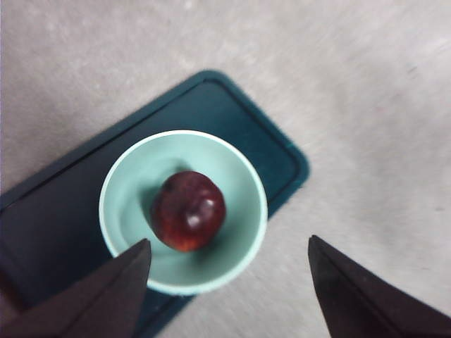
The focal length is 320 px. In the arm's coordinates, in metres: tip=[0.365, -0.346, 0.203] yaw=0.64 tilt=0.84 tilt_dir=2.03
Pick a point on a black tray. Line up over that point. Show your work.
Black tray: pixel (52, 246)
Going straight down, the gripper lands at: (201, 283)
Gap right in the image ≈ -0.114 m
Gap up in the image ≈ 0.031 m
Image right, in the arm's axes = (cos(yaw), sin(yaw)) = (cos(0.64), sin(0.64)) = (0.802, 0.597)
Image up, in the arm's axes = (-sin(yaw), cos(yaw)) = (-0.597, 0.802)
Move = gap right × image right + gap up × image up = -0.114 × (0.802, 0.597) + 0.031 × (-0.597, 0.802) = (-0.110, -0.043) m
New position = tip + move = (0.365, -0.346) + (-0.110, -0.043) = (0.255, -0.389) m
Length of the move = √((-0.110)² + (-0.043)²) = 0.118 m
Lined up before the move (within 0.02 m)? 0.118 ≥ 0.02, so no
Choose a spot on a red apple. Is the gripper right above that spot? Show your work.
Red apple: pixel (188, 205)
Going straight down, the gripper lands at: (201, 283)
Gap right in the image ≈ -0.013 m
Gap up in the image ≈ 0.053 m
Image right, in the arm's axes = (cos(yaw), sin(yaw)) = (cos(0.64), sin(0.64)) = (0.802, 0.597)
Image up, in the arm's axes = (-sin(yaw), cos(yaw)) = (-0.597, 0.802)
Move = gap right × image right + gap up × image up = -0.013 × (0.802, 0.597) + 0.053 × (-0.597, 0.802) = (-0.042, 0.035) m
New position = tip + move = (0.365, -0.346) + (-0.042, 0.035) = (0.323, -0.311) m
Length of the move = √((-0.042)² + 0.035²) = 0.055 m
Lined up (within 0.02 m)? 0.055 ≥ 0.02, so no
